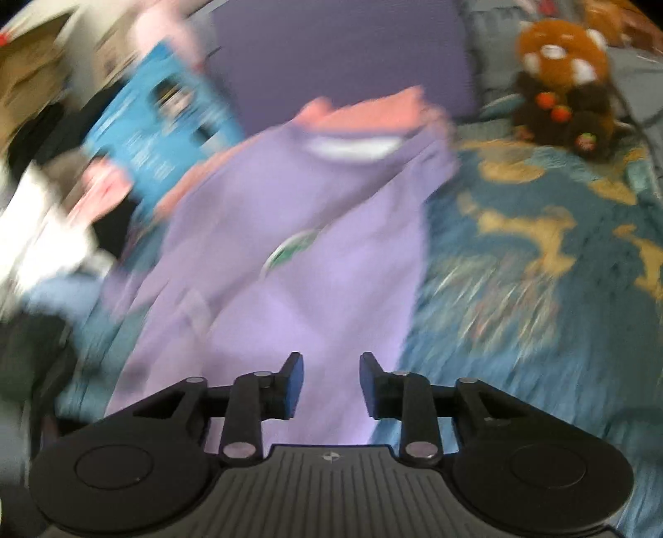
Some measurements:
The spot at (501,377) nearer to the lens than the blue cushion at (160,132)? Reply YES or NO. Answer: YES.
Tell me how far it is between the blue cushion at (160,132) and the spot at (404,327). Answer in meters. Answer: Roughly 0.647 meters.
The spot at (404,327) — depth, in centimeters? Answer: That's 20.8 centimeters.
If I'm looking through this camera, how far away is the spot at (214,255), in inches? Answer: Estimated at 14.3 inches.
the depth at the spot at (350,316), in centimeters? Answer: It's 21.4 centimeters away.
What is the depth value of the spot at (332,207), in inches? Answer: The spot at (332,207) sits about 12.6 inches away.
